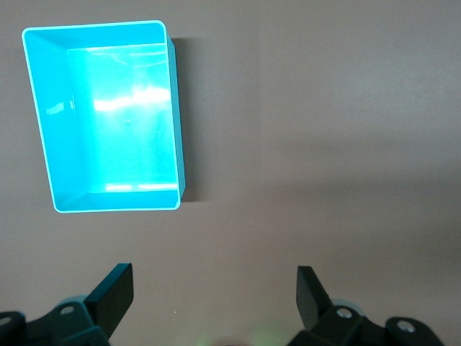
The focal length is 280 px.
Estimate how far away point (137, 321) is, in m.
0.684
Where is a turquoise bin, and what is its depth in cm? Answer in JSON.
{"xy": [104, 83], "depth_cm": 56.6}
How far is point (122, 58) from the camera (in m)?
0.555
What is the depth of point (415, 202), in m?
0.602
